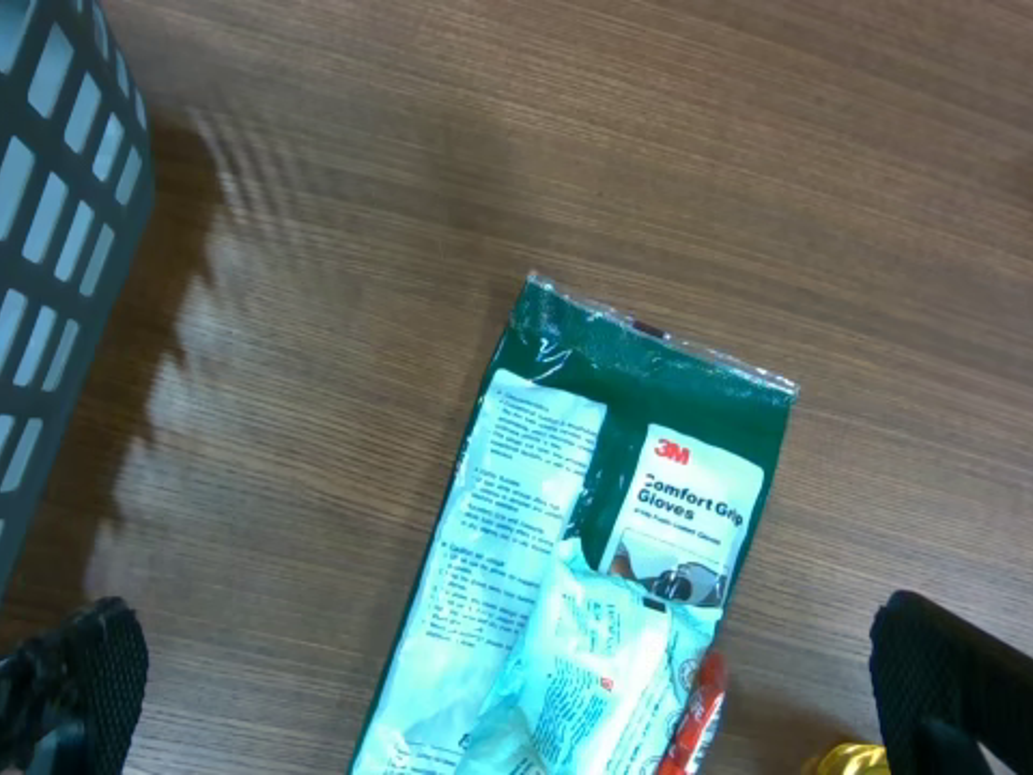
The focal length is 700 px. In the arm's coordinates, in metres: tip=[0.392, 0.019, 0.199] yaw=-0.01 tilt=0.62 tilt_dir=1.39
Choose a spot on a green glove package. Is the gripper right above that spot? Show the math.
Green glove package: pixel (620, 448)
Spot straight below the gripper: (450, 540)
Error right in the image ~ 0.072 m
Error up in the image ~ 0.039 m
Image right, in the arm's axes = (cos(yaw), sin(yaw)) = (cos(-0.01), sin(-0.01)) = (1.000, -0.010)
Image up, in the arm's axes = (-sin(yaw), cos(yaw)) = (0.010, 1.000)
Move = error right * image right + error up * image up = 0.072 * (1.000, -0.010) + 0.039 * (0.010, 1.000) = (0.072, 0.038) m
New position = tip + move = (0.392, 0.019) + (0.072, 0.038) = (0.464, 0.057) m
Length of the move = sqrt(0.072**2 + 0.038**2) = 0.081 m
Lined up (within 0.02 m)? 0.081 >= 0.02, so no
